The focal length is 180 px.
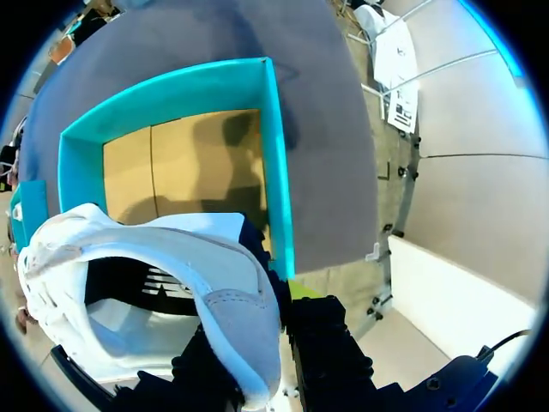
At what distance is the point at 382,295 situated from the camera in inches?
53.58

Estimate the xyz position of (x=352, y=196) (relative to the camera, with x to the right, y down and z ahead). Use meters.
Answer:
(0.160, -0.027, 0.342)

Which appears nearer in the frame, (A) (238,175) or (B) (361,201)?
(A) (238,175)

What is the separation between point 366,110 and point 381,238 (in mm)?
1209

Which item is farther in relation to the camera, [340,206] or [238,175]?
[340,206]

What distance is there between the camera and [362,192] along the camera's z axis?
13.57 inches

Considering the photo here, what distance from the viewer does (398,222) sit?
4.100 ft

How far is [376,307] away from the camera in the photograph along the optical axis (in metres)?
1.34

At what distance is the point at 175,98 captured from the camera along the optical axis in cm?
19.9

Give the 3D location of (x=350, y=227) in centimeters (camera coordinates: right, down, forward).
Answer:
(16.0, 3.7, 35.2)

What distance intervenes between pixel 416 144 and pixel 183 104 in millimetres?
1712

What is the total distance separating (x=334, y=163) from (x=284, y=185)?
19.1 centimetres

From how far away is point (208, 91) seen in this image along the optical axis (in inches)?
8.08

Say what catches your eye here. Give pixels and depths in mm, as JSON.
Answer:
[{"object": "box", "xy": [276, 171], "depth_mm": 196}]

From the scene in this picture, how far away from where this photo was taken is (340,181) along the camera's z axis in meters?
0.33

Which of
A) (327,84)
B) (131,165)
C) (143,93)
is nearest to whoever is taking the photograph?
(143,93)

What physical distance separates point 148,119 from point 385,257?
1.65 m

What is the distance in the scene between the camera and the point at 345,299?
1302 millimetres
